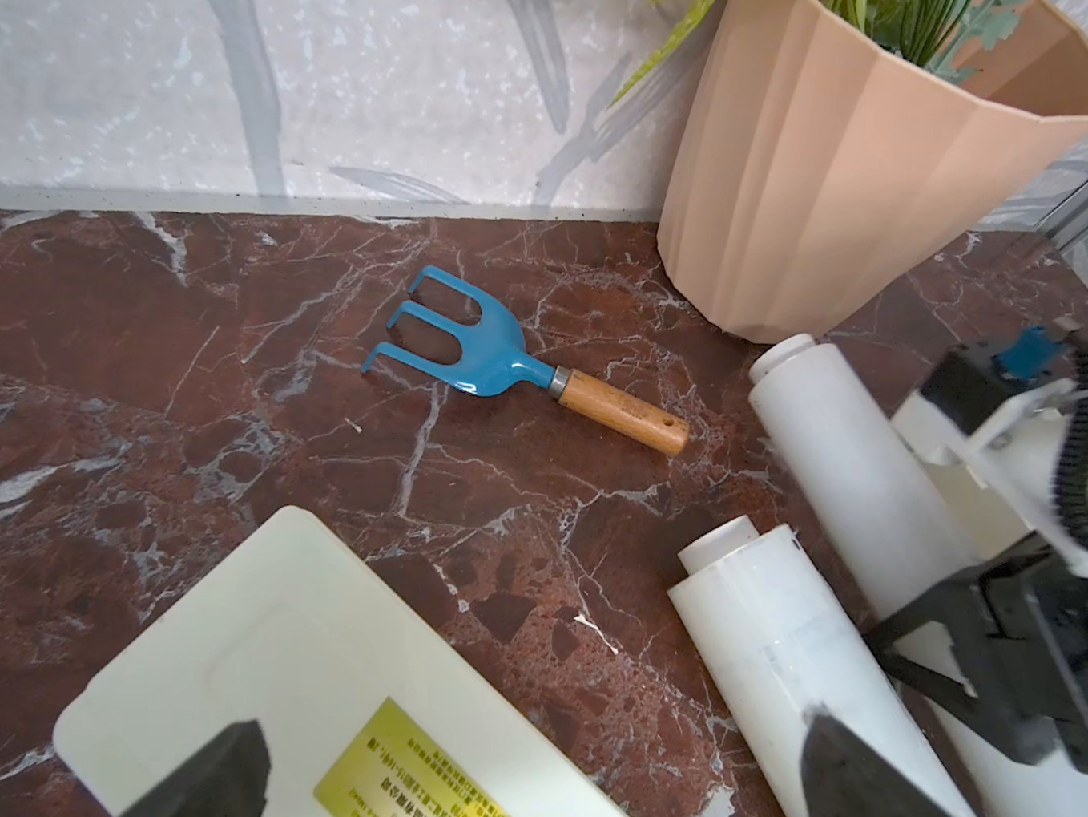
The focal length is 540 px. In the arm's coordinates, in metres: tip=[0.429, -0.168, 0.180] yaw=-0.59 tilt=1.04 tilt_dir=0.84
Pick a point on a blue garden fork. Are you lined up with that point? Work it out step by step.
Blue garden fork: pixel (497, 361)
Where the gripper would land, going straight down: (469, 769)
Gap right in the image ≈ 0.013 m
Gap up in the image ≈ 0.199 m
Image right, in the arm's axes = (cos(yaw), sin(yaw)) = (cos(-0.59), sin(-0.59)) = (0.831, -0.556)
Image up, in the arm's axes = (-sin(yaw), cos(yaw)) = (0.556, 0.831)
Move = gap right × image right + gap up × image up = 0.013 × (0.831, -0.556) + 0.199 × (0.556, 0.831) = (0.121, 0.158) m
Goal = tip + move = (0.429, -0.168) + (0.121, 0.158) = (0.550, -0.010) m
Distance to move = √(0.121² + 0.158²) = 0.199 m
Lined up (within 0.02 m)? 0.199 ≥ 0.02, so no
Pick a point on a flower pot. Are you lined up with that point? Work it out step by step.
Flower pot: pixel (845, 160)
Where the gripper would land, going straight down: (469, 769)
Gap right in the image ≈ 0.165 m
Gap up in the image ≈ 0.246 m
Image right, in the arm's axes = (cos(yaw), sin(yaw)) = (cos(-0.59), sin(-0.59)) = (0.831, -0.556)
Image up, in the arm's axes = (-sin(yaw), cos(yaw)) = (0.556, 0.831)
Move = gap right × image right + gap up × image up = 0.165 × (0.831, -0.556) + 0.246 × (0.556, 0.831) = (0.274, 0.113) m
Goal = tip + move = (0.429, -0.168) + (0.274, 0.113) = (0.703, -0.055) m
Distance to move = √(0.274² + 0.113²) = 0.296 m
Lined up (within 0.02 m)? 0.296 ≥ 0.02, so no
